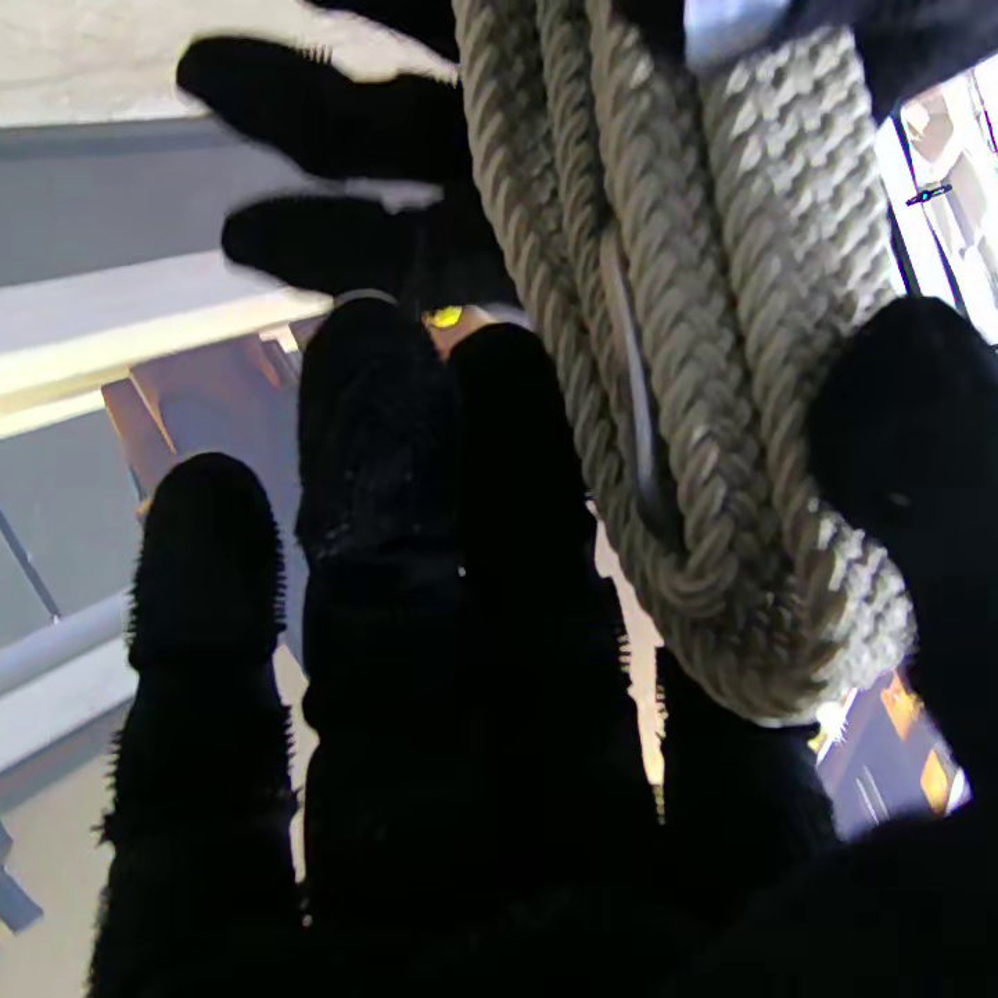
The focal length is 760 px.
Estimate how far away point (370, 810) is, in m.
0.08
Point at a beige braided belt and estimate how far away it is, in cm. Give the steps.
Position in the image: (682, 191)
Edge pixels: (662, 63), (757, 720)
Size in the image = √((757 - 662)² + (720 - 63)²) = 664 px
True size ≈ 8.0 cm
Distance from the camera = focal length · true size / size in the image = 760 · 8.0 / 664 = 9.2 cm
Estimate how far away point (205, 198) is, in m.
0.45
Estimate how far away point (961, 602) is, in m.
0.07
